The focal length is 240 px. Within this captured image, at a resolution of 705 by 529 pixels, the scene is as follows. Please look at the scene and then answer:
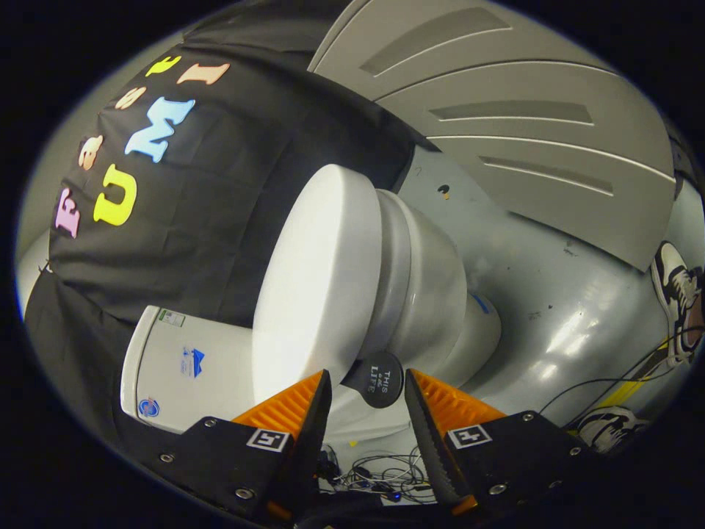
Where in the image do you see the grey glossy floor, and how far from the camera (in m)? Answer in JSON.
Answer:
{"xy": [554, 294], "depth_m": 0.369}

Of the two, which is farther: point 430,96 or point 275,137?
point 275,137

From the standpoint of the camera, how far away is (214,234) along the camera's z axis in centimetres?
96.6

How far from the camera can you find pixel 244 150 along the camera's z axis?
2.858 ft

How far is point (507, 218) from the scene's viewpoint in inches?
20.93

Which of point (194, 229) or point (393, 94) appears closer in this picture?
point (393, 94)

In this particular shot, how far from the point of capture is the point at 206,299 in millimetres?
1049

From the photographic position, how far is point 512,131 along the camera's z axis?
0.611ft

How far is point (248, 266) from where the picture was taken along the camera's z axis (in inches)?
42.98

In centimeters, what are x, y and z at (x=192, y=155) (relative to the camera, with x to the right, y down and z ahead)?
(-75.2, -57.2, 77.6)

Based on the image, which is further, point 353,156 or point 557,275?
point 353,156

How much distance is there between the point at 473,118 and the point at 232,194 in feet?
3.326

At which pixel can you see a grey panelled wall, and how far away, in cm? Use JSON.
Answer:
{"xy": [517, 125], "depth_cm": 16.6}

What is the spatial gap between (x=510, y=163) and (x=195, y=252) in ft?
3.984

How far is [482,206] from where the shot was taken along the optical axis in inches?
24.14

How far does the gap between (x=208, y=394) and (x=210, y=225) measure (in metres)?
0.877

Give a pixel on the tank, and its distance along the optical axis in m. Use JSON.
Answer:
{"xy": [186, 366], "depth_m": 0.358}

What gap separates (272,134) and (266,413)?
3.802 feet

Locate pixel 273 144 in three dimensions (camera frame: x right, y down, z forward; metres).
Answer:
(-0.373, -0.630, 0.910)

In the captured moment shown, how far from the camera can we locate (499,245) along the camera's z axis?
0.541 metres
